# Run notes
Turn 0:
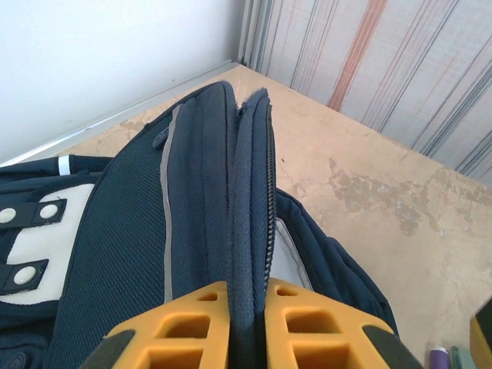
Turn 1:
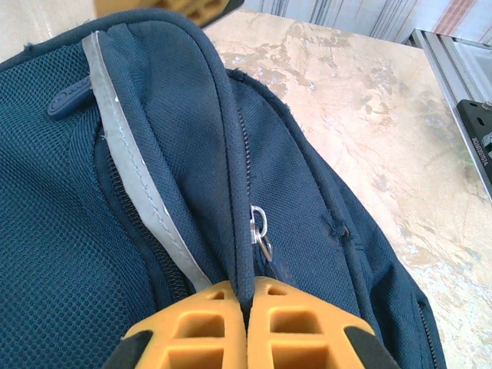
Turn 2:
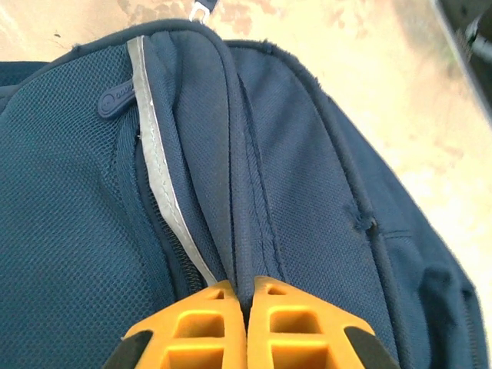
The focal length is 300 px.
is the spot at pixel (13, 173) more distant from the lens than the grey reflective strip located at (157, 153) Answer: yes
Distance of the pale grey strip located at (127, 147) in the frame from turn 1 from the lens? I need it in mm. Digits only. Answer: 99
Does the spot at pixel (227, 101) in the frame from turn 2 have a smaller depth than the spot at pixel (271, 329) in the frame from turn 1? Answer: no
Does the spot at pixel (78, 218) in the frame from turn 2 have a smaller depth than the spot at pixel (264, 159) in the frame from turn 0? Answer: no
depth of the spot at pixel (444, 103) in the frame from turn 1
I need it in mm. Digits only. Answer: 410
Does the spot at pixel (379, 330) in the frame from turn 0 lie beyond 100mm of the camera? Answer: no
